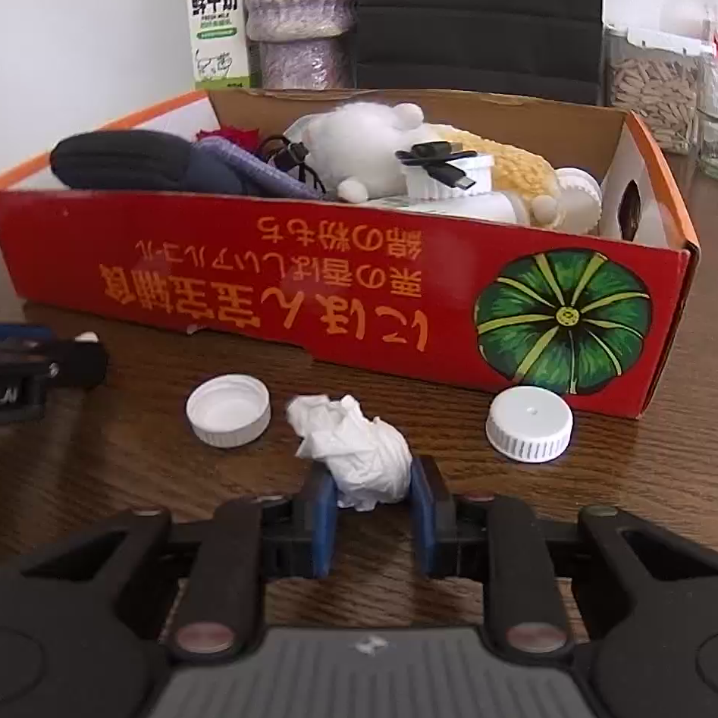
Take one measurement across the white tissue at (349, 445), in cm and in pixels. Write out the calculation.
Real span ≈ 3.6 cm
Edges: (306, 395), (397, 501)
Apparent span = √((397 - 306)² + (501 - 395)²) = 140 px
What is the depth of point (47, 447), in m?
0.190
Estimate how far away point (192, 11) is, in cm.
57.6
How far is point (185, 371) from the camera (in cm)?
22.7
